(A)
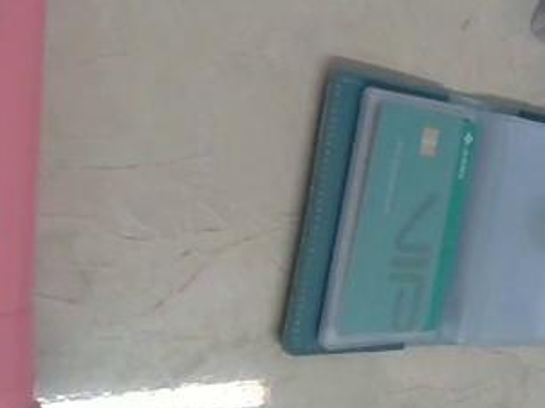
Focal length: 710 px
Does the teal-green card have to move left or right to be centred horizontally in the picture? left
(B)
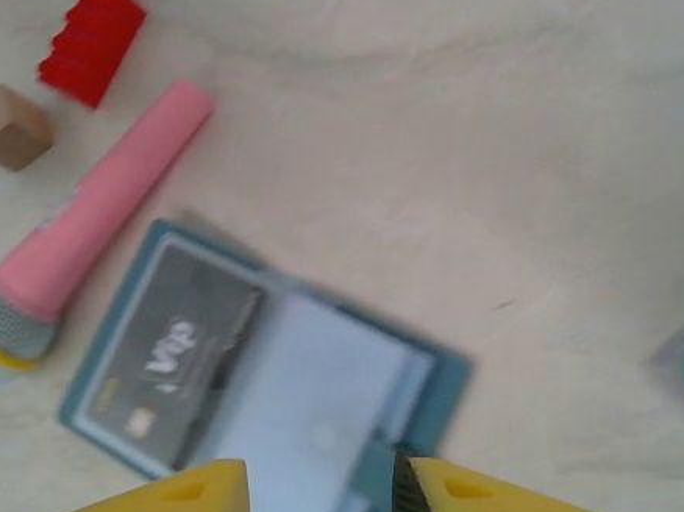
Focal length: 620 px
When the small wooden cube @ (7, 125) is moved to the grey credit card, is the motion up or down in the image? down
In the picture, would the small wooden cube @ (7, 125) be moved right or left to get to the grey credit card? right
